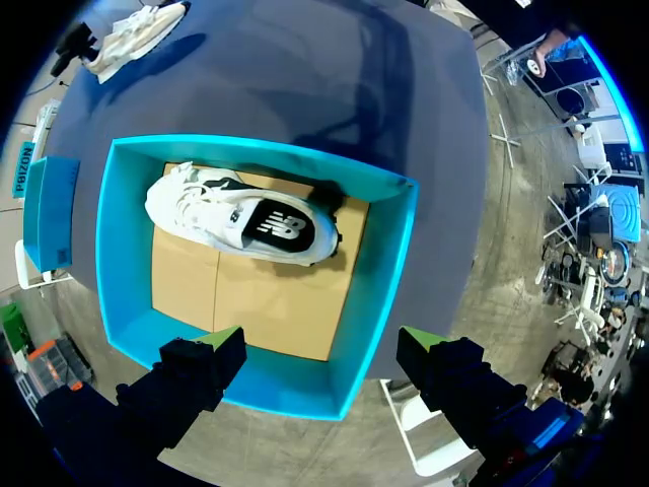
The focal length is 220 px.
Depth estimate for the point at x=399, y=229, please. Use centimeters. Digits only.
19.7
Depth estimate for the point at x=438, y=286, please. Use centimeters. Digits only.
34.7
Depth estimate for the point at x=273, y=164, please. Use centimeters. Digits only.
22.1
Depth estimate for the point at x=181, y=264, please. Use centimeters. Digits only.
30.7
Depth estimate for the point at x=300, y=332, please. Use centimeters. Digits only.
33.5
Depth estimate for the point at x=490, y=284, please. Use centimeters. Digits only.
125.0
